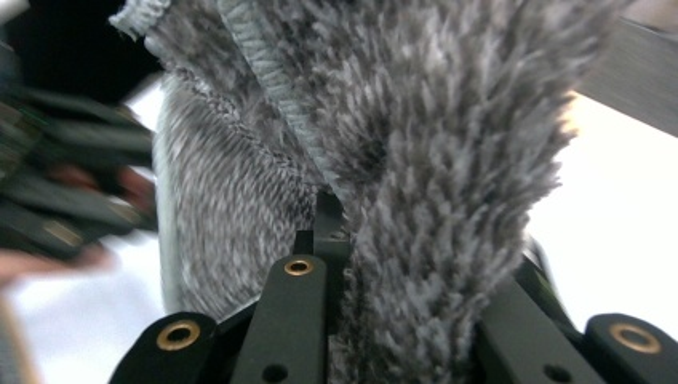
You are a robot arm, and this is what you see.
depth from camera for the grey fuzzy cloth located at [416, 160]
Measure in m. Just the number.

0.062

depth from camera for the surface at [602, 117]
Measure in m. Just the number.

0.340

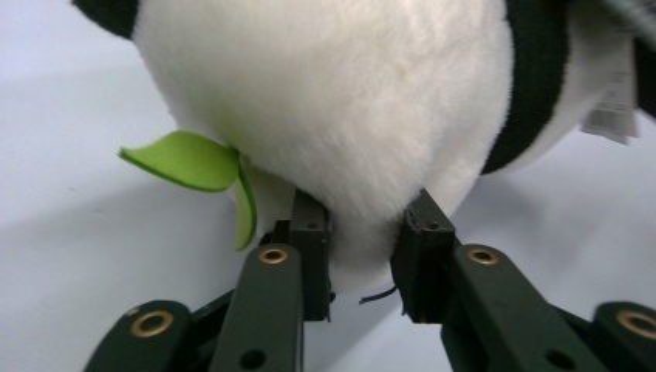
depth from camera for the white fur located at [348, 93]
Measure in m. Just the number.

0.093

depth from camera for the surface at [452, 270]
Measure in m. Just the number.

0.071

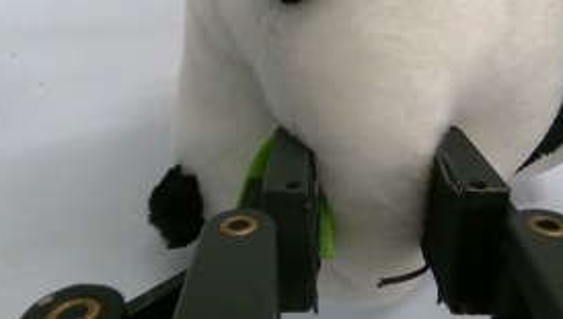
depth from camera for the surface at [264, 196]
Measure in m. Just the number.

0.078

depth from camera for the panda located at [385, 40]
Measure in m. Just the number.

0.095

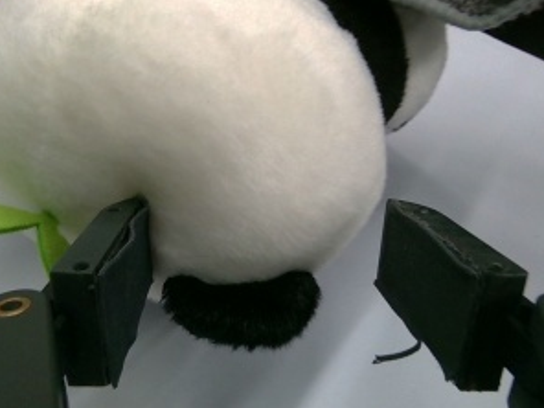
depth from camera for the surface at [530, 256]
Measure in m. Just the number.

0.237

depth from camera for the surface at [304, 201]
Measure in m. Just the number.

0.112

